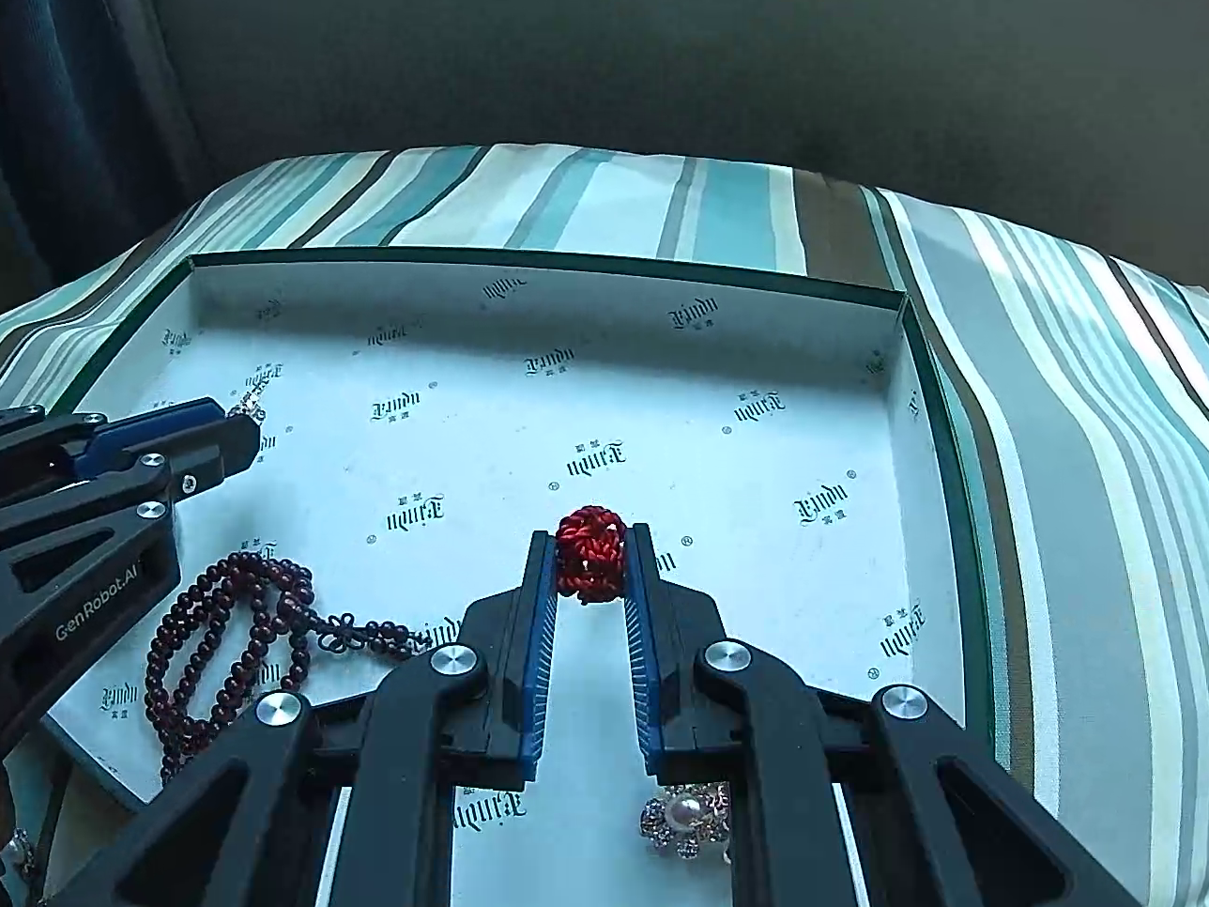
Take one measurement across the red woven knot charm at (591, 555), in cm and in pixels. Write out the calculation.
Real size ≈ 2.2 cm
Endpoints: (591, 505), (591, 603)
Size in the image = 603 - 505 = 98 px
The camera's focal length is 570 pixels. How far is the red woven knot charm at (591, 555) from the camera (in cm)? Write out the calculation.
Depth = focal length · real size / size in the image = 570 · 2.2 / 98 = 12.8 cm
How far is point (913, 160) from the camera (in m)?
0.529
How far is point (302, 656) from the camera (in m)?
0.136
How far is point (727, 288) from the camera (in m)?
0.196
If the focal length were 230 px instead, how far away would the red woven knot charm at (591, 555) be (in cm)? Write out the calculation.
Depth = focal length · real size / size in the image = 230 · 2.2 / 98 = 5.2 cm
